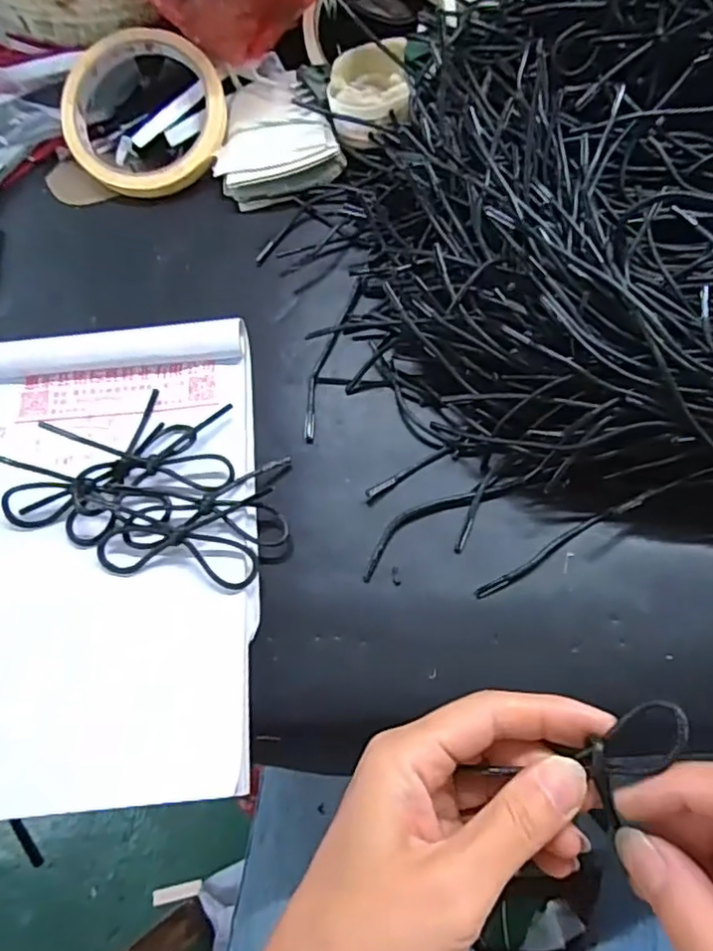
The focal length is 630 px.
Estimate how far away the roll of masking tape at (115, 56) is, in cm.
36.7
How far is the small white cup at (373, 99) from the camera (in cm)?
36.1
